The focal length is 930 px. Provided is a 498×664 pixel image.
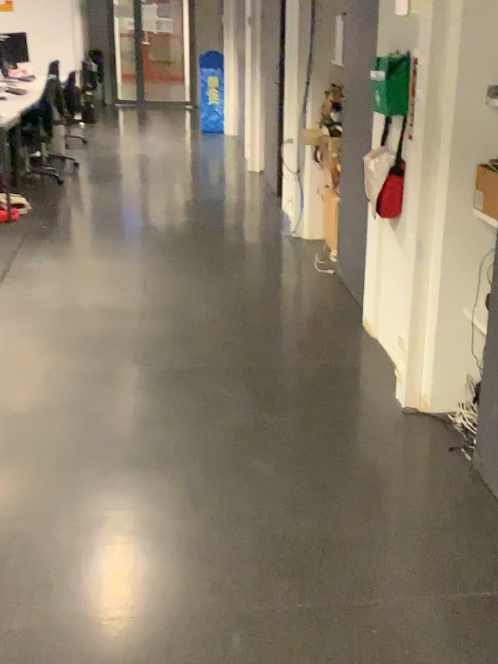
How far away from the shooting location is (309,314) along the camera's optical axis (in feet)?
16.2

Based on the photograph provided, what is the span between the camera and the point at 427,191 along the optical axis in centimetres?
371

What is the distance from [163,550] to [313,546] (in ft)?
1.47

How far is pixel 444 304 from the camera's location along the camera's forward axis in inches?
143

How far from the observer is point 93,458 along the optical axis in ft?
11.0

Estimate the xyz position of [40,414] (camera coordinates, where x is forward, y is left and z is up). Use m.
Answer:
(3.73, 0.82, -0.33)

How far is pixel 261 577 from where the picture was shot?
2.66m

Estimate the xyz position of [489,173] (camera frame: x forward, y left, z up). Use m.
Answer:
(3.11, -0.81, 0.54)

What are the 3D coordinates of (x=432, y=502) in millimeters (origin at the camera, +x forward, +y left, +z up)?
(3078, -612, -571)

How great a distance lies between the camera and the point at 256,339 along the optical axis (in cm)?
457

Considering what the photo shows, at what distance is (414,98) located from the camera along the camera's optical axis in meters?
3.83

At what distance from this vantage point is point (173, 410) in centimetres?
378

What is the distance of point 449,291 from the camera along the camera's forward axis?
3616 mm
